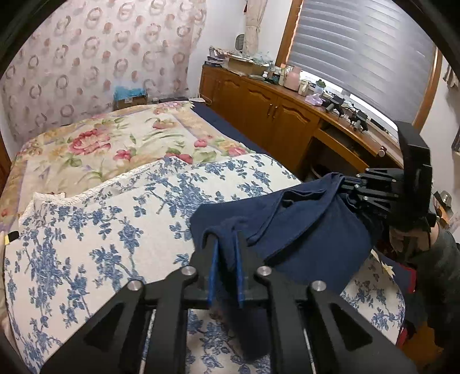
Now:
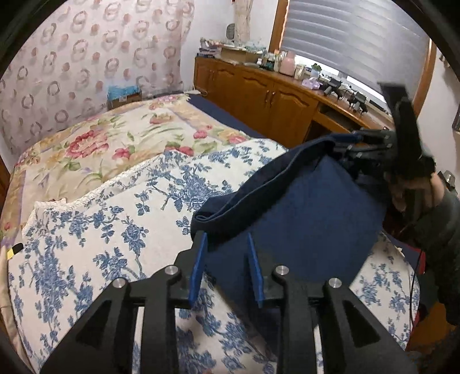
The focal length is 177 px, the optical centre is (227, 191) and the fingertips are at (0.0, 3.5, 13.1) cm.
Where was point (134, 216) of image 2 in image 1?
[131, 217]
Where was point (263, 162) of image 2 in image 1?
[257, 176]
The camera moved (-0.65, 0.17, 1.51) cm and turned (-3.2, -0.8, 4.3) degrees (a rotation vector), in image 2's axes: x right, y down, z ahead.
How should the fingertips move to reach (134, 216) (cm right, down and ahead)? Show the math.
Match in image 1: (131, 217)
Lens distortion: too large to triangulate
Depth: about 17.8 cm
Right of the camera: about -10.6 cm
Down from the camera: about 2.9 cm
Offset = (right, down, depth) - fingertips = (-10.6, 2.9, 17.8) - (0.0, 3.5, 13.1) = (-10.6, -0.6, 4.7) cm
Between the fingers? no
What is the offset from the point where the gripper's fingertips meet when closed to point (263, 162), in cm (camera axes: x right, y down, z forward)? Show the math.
Match in image 1: (257, 176)
Lens distortion: small
Corrected for the turn = (257, 176) rotated by (3.2, 0.8, -4.3) degrees = (258, 164)
Parallax in x = 258 - 263 = -5 px, too small to triangulate
Depth: about 29.2 cm
Right of the camera = (x - centre x) * depth / focal length = (263 - 227) * 29.2 / 177 = 5.9 cm
Down from the camera = (y - centre y) * depth / focal length = (162 - 191) * 29.2 / 177 = -4.8 cm
Offset = (right, down, depth) - fingertips = (5.9, -4.8, 29.2) - (0.0, 3.5, 13.1) = (5.9, -8.3, 16.1) cm
Between the fingers? no
